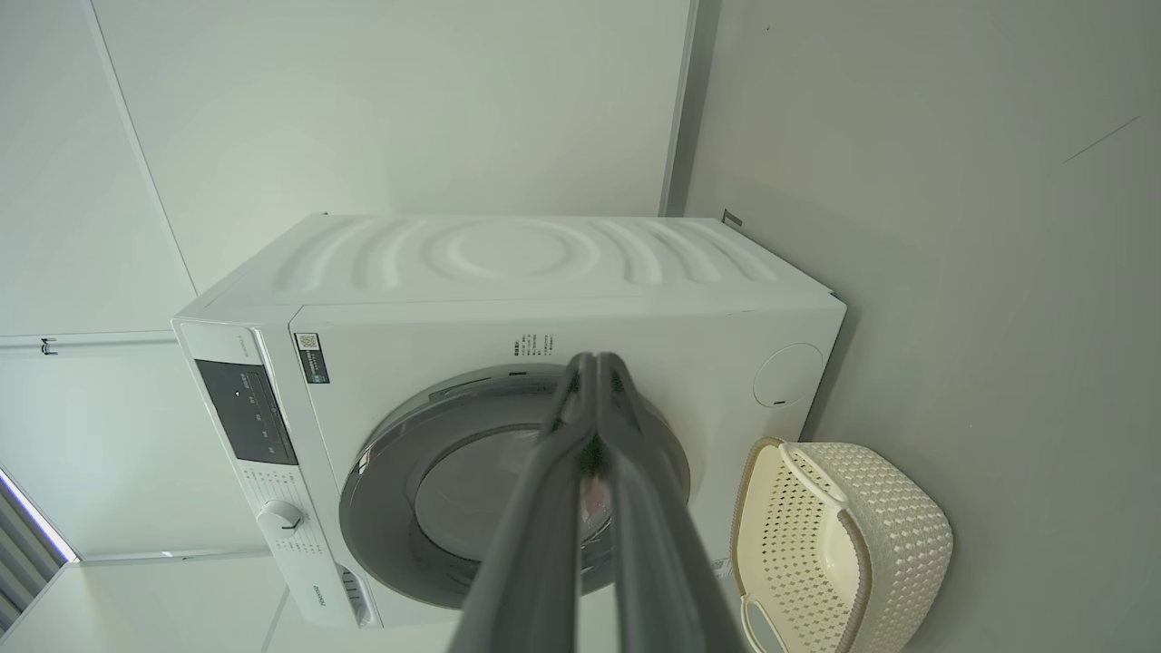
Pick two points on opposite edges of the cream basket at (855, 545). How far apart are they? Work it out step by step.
Physical size ~ 26.7 cm
Opposite edges: (733, 545), (951, 545)
Apparent size = 951 - 733 = 218 px
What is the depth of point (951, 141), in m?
0.460
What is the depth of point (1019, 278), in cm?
39.3
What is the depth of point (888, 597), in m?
0.394
